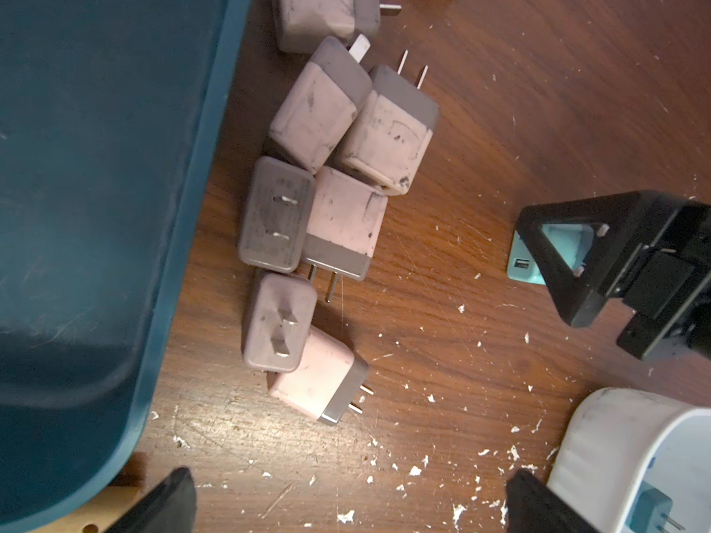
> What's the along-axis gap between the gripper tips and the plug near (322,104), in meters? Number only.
0.086
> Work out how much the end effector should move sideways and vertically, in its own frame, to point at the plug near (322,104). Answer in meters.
left 0.010 / up 0.091
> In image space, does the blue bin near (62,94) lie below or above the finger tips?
above
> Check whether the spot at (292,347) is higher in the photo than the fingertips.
yes
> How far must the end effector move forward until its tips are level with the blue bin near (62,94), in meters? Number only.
0.092
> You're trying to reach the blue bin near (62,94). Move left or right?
left
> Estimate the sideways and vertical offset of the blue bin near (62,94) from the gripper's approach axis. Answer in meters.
left 0.121 / up 0.095
